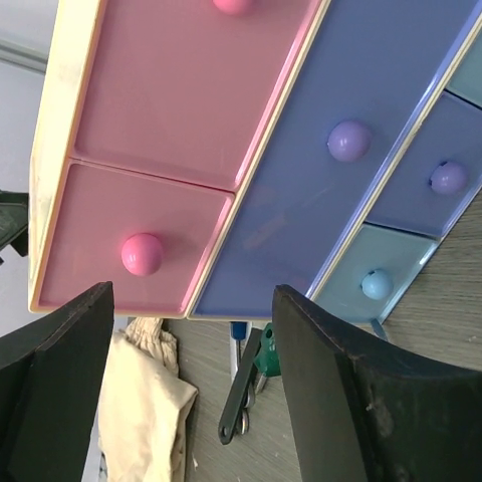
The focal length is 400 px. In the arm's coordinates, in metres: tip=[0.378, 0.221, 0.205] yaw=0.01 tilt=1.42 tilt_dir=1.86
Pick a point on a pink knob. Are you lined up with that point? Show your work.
Pink knob: pixel (143, 254)
Spot straight below the gripper: (469, 332)
Offset right in the picture ~ -0.027 m
Offset up in the picture ~ 0.022 m
Picture right, in the arm's axes = (cos(yaw), sin(yaw)) = (cos(0.01), sin(0.01)) = (1.000, 0.010)
Picture up, in the arm's axes = (-sin(yaw), cos(yaw)) = (-0.010, 1.000)
Move = offset right * picture right + offset up * picture up = -0.027 * (1.000, 0.010) + 0.022 * (-0.010, 1.000) = (-0.027, 0.022) m
Goal = tip + move = (0.378, 0.221) + (-0.027, 0.022) = (0.351, 0.243) m
Length of the move = sqrt((-0.027)**2 + 0.022**2) = 0.035 m
Lined up (within 0.02 m)? 0.035 >= 0.02, so no
